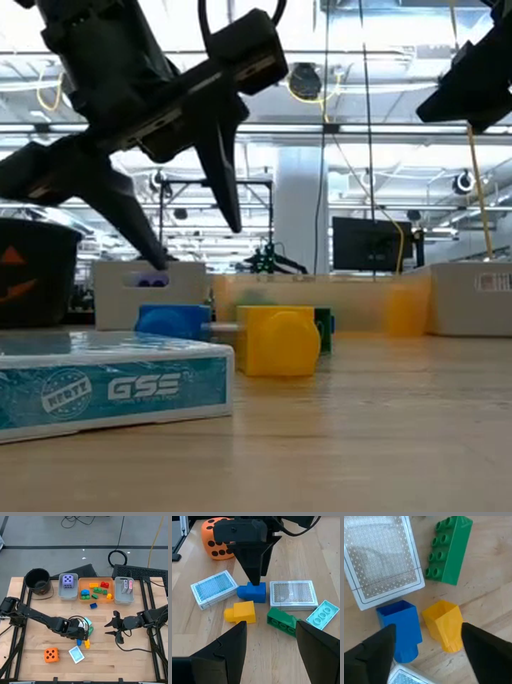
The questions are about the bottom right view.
Robot, is the blue brick @ column 402, row 628 under 2 centimeters from your finger tips? (Y/N)
Answer: N.
